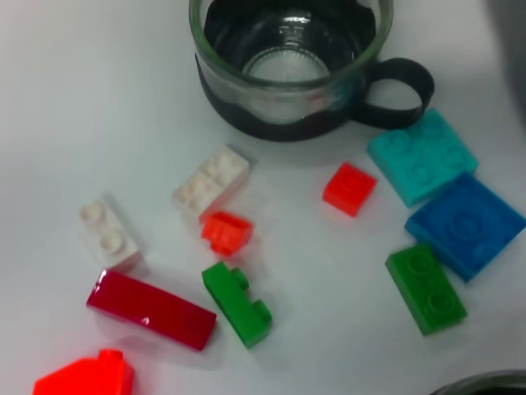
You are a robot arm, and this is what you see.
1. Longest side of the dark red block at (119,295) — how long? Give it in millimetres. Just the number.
46
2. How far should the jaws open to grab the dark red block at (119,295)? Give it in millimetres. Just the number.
14
